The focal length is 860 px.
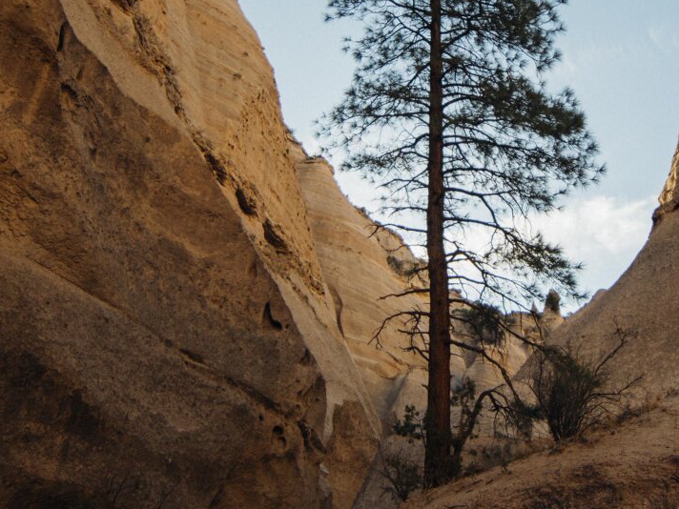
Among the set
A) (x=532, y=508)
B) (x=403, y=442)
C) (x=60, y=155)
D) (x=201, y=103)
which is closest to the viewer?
(x=532, y=508)

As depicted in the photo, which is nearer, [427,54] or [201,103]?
[427,54]

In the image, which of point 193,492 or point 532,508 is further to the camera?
point 193,492

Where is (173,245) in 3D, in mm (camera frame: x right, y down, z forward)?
(-1885, -134, 10127)

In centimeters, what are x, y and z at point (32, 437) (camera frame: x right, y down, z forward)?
(-276, 162, 839)

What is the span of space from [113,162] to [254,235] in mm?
5167

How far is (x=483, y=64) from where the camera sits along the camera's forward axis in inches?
447

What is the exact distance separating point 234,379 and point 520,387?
10.8 meters

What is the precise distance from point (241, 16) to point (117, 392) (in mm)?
12915

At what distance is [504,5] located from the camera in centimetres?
1131

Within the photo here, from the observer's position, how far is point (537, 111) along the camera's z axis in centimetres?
1101

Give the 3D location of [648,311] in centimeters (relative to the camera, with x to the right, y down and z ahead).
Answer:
(594, 109, 1612)

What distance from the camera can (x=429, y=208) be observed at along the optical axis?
10.8 metres

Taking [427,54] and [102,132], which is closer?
[102,132]

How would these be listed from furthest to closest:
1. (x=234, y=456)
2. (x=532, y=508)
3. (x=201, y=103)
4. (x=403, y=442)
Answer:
1. (x=403, y=442)
2. (x=201, y=103)
3. (x=234, y=456)
4. (x=532, y=508)

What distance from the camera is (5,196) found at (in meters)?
8.50

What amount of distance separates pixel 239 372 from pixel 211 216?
6.25ft

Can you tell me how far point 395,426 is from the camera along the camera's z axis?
38.1ft

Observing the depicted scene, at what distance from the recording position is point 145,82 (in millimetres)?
10911

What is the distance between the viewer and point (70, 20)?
9090mm

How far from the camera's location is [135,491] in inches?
364

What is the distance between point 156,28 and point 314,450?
7.33m

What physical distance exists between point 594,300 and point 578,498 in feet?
41.5
